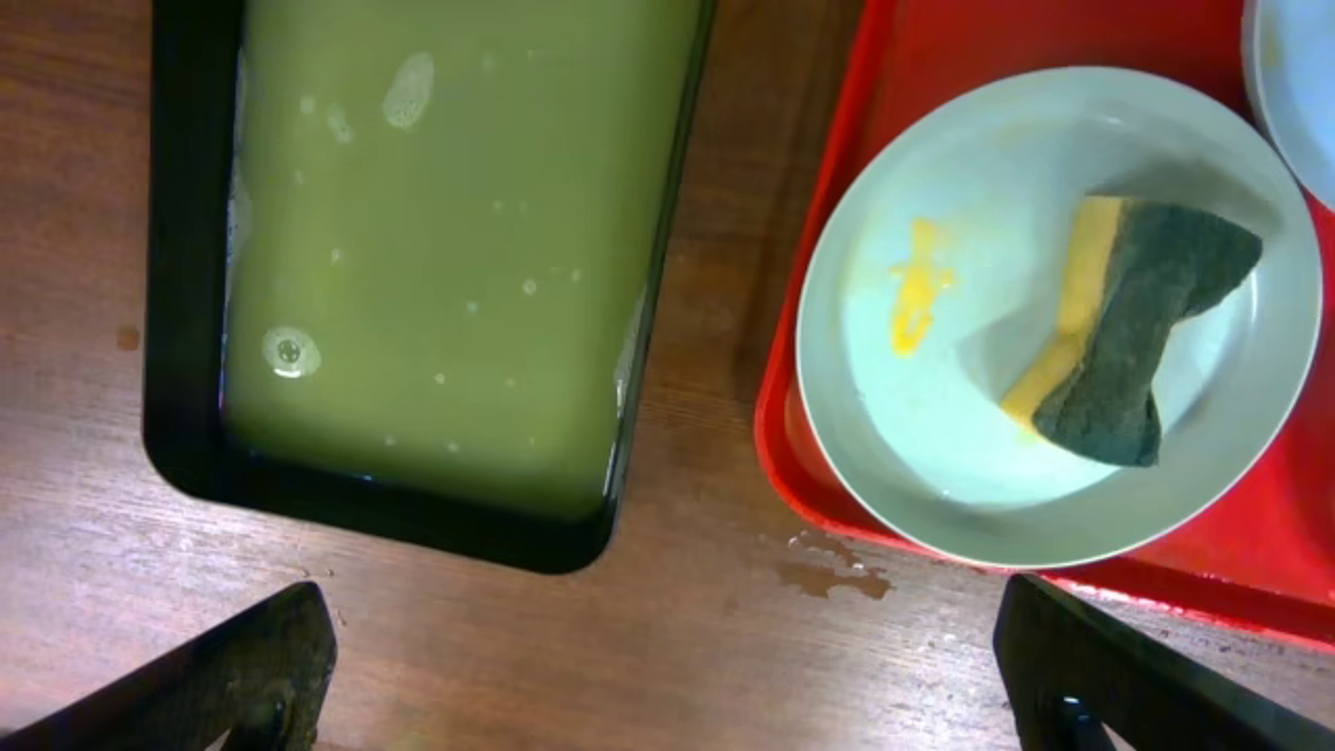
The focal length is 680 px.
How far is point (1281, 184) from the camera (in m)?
0.237
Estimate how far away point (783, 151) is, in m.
0.263
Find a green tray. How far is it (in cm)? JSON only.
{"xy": [186, 313], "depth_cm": 26.4}
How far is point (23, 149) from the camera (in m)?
0.278
